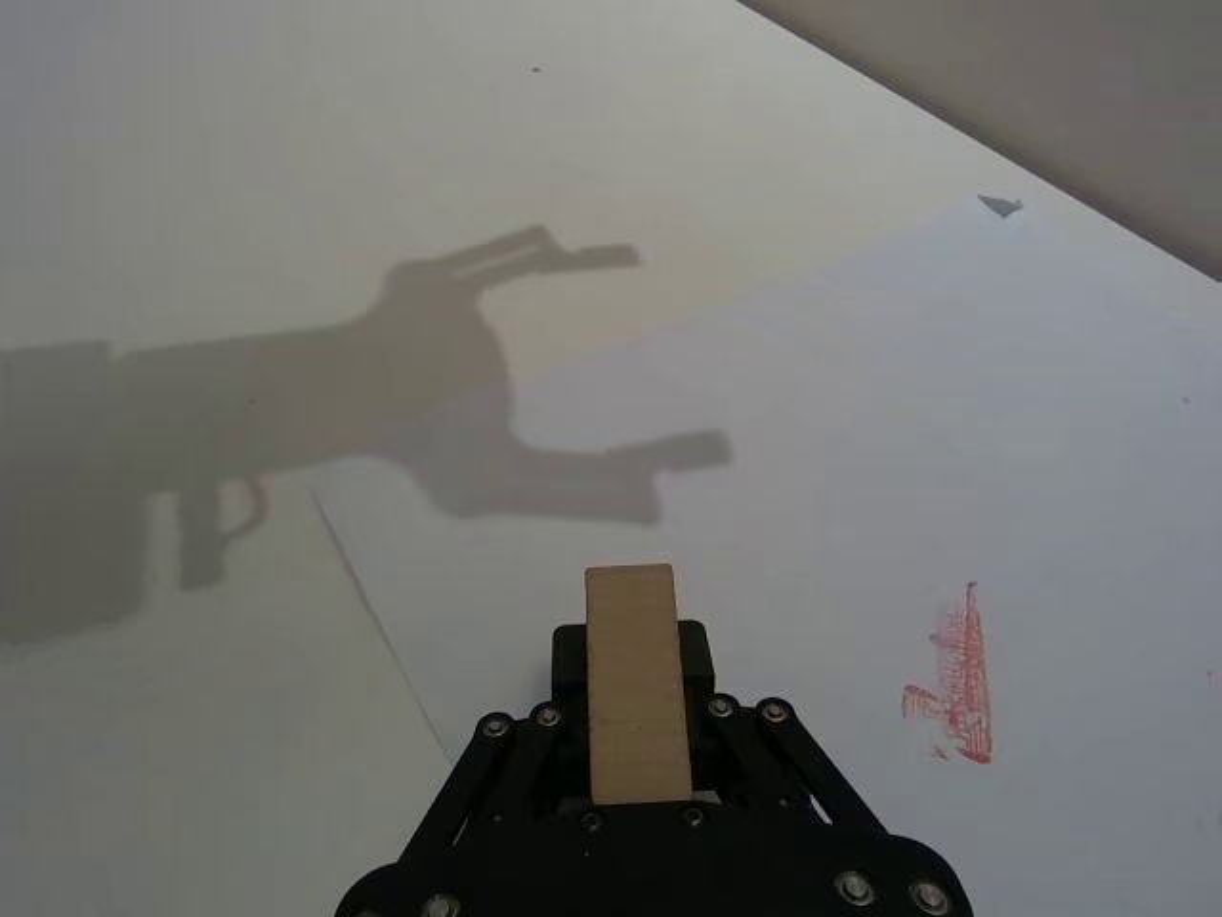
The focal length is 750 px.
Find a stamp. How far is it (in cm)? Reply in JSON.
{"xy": [638, 679], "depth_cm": 14.1}
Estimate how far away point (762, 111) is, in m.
0.289
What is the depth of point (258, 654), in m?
0.180
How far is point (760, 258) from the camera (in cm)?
24.8
